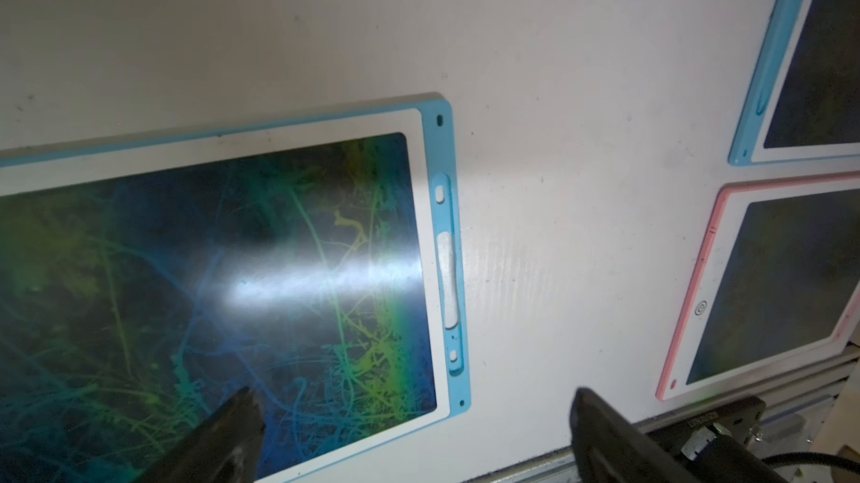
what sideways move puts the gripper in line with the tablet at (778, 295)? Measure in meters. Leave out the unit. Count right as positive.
0.335
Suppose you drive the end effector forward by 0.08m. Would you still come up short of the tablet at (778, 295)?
yes
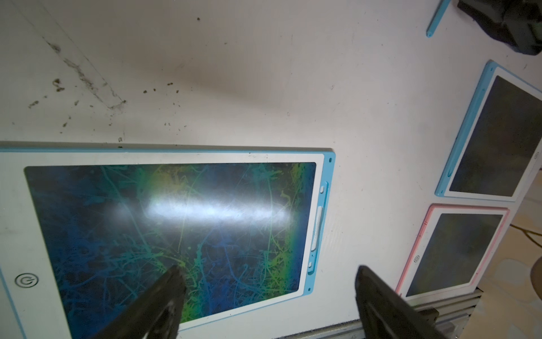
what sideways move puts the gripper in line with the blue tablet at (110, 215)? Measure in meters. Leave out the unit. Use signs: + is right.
-0.129
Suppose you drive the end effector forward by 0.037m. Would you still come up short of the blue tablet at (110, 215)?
yes
